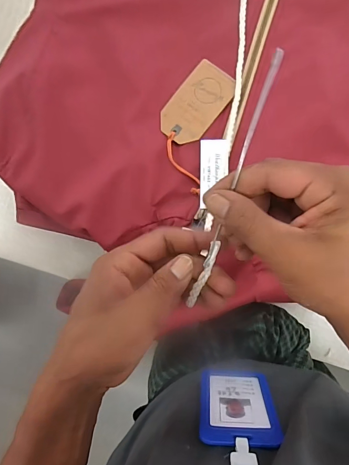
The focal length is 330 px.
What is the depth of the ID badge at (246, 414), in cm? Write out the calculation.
Edges: (198, 431), (282, 432)
Actual span ≈ 7.9 cm
Span in pixels = √((282 - 198)² + (432 - 431)²) = 84 px
Distance = focal length × actual span / span in pixels = 330 × 7.9 / 84 = 31.0 cm
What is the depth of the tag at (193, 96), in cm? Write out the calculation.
Edges: (222, 70), (167, 136)
Actual span ≈ 10.1 cm
Span in pixels = √((222 - 167)² + (136 - 70)²) = 86 px
Distance = focal length × actual span / span in pixels = 330 × 10.1 / 86 = 38.8 cm
